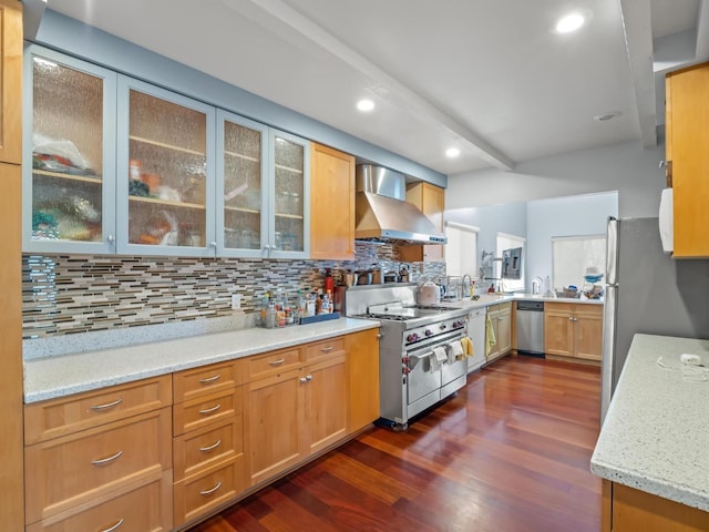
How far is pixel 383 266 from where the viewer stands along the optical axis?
4082mm

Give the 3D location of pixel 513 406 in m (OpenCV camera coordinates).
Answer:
(1.48, 1.31, 3.36)

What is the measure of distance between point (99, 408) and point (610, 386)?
3.13 metres

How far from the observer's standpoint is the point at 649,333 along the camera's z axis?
2.38m

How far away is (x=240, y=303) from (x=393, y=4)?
206cm

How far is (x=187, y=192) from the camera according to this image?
2156 millimetres

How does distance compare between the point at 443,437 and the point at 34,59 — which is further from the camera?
the point at 443,437

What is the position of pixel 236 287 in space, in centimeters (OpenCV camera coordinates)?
(-87, 16, 265)

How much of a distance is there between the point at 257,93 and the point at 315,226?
3.34 ft

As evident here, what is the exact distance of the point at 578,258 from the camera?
6.58 meters

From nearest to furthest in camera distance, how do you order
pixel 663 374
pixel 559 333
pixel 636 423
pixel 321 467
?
pixel 636 423, pixel 663 374, pixel 321 467, pixel 559 333

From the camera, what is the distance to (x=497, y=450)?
8.40ft

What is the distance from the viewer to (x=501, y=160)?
3.80 m

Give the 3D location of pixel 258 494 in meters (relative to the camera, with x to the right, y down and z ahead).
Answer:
(-0.55, 1.32, 2.08)

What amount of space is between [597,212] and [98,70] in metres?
7.15

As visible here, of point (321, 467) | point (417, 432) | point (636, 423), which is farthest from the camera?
point (417, 432)

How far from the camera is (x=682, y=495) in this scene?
718 millimetres

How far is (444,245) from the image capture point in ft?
15.6

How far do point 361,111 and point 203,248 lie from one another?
1.52m

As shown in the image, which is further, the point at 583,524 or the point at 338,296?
the point at 338,296

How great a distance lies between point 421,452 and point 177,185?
237 centimetres

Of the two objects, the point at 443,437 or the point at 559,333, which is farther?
the point at 559,333

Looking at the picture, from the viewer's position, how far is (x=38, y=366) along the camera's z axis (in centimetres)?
166
